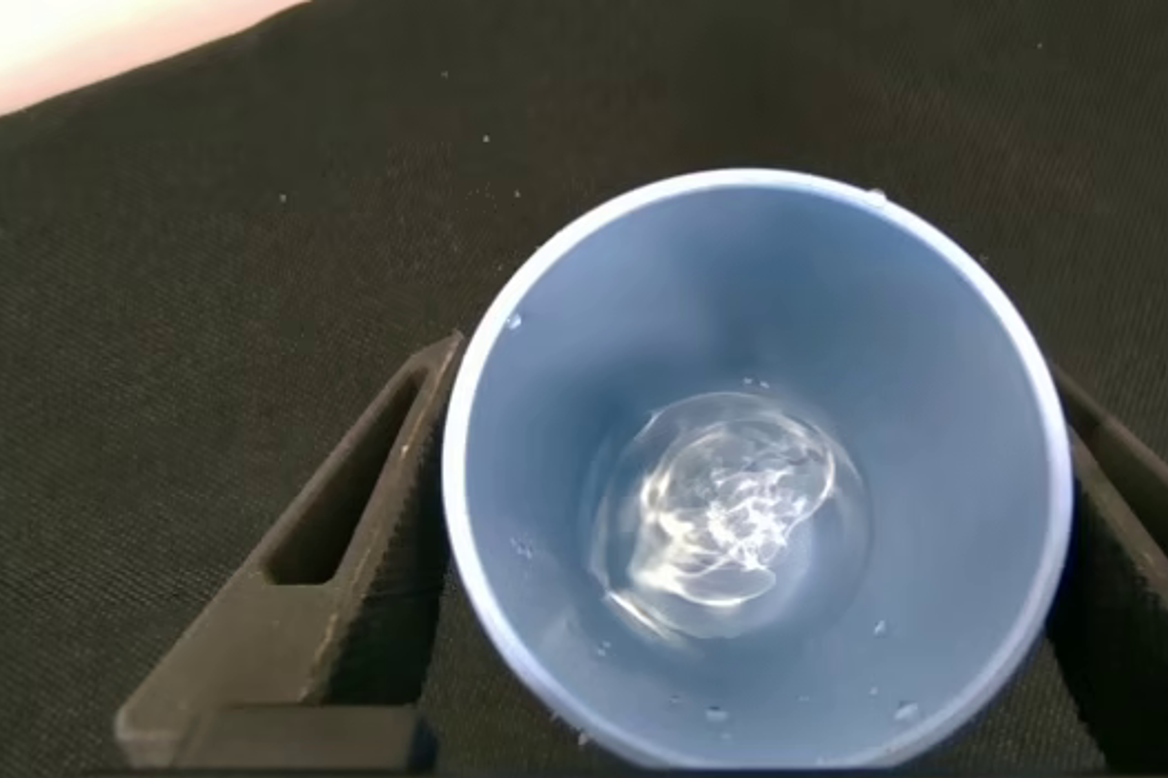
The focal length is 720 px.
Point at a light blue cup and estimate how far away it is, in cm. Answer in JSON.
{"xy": [750, 309], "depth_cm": 11.7}
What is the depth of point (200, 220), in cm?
21.4
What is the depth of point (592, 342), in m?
0.11
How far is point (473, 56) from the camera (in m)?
0.23
